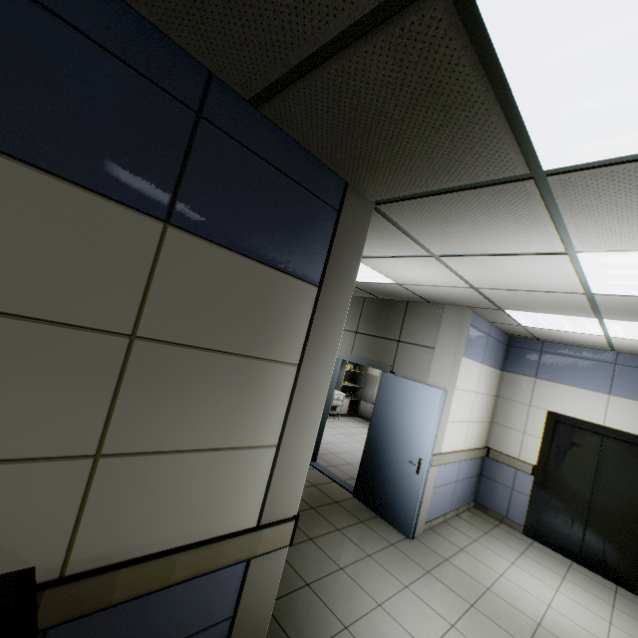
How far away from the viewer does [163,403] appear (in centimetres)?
145

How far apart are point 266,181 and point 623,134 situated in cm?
148

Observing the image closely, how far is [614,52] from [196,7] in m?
1.33

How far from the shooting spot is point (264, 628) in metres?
2.01

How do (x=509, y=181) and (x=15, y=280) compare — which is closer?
(x=15, y=280)

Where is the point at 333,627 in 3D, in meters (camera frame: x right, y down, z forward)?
(0.12, 2.57, 2.66)

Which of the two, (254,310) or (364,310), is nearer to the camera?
(254,310)

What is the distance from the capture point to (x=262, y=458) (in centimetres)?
187

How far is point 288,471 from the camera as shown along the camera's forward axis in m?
1.98

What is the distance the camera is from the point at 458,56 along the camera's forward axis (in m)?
1.04

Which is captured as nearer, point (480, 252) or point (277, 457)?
point (277, 457)

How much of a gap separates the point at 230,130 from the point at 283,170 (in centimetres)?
33

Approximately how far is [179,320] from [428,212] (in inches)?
66.4

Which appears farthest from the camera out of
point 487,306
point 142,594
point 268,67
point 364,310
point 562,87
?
point 364,310

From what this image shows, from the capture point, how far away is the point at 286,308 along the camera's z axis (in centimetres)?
185

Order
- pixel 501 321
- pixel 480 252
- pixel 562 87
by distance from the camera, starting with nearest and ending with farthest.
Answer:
pixel 562 87
pixel 480 252
pixel 501 321

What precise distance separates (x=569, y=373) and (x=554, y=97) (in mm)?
5804

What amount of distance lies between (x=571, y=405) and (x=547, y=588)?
271 centimetres

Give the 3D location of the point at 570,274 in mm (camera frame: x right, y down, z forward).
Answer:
(2007, -354, 2543)

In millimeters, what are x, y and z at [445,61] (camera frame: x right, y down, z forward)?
(423, -865, 1070)

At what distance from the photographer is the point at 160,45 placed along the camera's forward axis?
4.17 feet

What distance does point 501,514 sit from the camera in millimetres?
5645

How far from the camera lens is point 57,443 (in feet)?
3.95
